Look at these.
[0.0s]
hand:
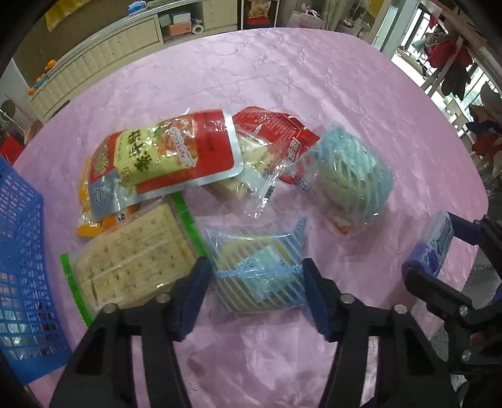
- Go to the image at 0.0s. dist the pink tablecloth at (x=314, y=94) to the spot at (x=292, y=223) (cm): 16
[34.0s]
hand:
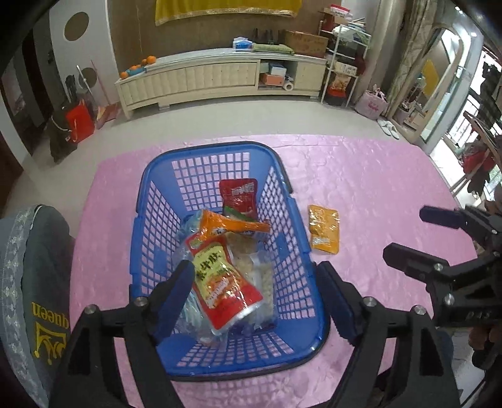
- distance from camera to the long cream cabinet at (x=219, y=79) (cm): 122
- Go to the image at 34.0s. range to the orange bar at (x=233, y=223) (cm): 24
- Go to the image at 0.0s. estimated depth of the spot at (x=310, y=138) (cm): 16
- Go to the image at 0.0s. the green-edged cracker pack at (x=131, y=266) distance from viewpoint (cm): 11
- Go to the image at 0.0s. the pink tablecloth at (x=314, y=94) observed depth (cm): 19
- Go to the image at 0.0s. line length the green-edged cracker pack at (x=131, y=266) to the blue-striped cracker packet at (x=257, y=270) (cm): 9
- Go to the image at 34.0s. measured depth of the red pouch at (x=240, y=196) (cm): 29
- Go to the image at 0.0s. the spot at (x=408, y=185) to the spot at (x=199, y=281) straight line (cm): 22
